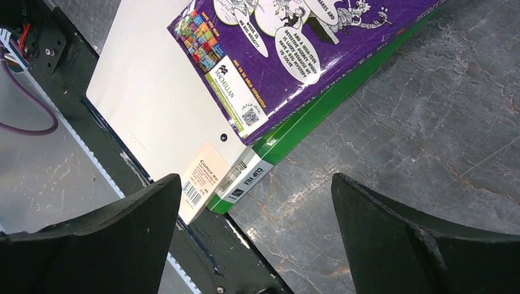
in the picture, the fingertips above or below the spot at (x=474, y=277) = Above.
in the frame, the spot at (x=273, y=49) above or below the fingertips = Above.
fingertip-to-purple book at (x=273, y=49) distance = 11cm.
